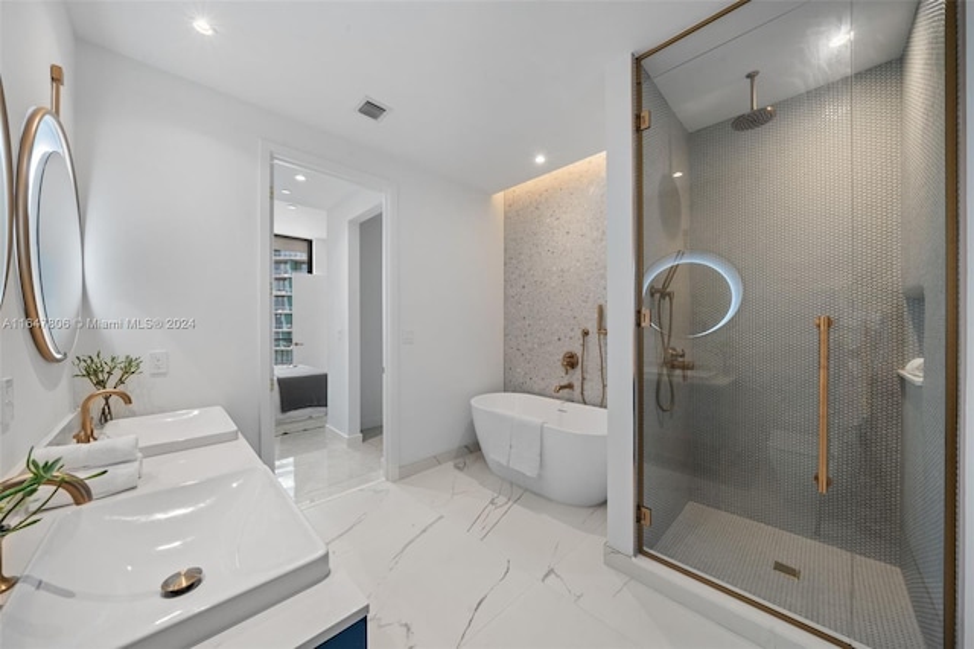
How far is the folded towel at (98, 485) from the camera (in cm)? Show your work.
Edge pixels: (31, 498), (140, 473)
Actual size ≈ 30.7 cm
Apparent size = sqrt((140 - 31)^2 + (498 - 473)^2) = 112 px
Focal length ≈ 370 px
Depth = focal length * actual size / apparent size = 370 * 30.7 / 112 = 101.4 cm
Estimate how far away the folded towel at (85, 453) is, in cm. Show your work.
Edge pixels: (31, 456), (138, 441)
Actual size ≈ 31.2 cm
Apparent size = sqrt((138 - 31)^2 + (456 - 441)^2) = 108 px
Depth = focal length * actual size / apparent size = 370 * 31.2 / 108 = 106.9 cm
